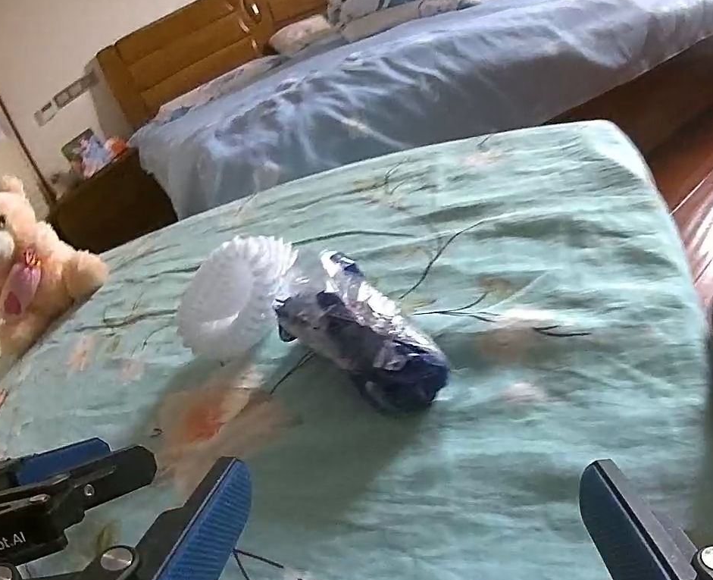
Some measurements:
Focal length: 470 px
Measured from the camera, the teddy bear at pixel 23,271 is 0.482 m away.
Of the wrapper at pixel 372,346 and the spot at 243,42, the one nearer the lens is the wrapper at pixel 372,346.
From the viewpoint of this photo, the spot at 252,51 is 2.416 m away.
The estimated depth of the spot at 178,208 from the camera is 0.746 m.
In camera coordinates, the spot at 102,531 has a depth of 0.211 m.
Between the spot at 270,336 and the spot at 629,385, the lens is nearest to the spot at 629,385.
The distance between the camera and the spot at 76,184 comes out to 2.105 m.
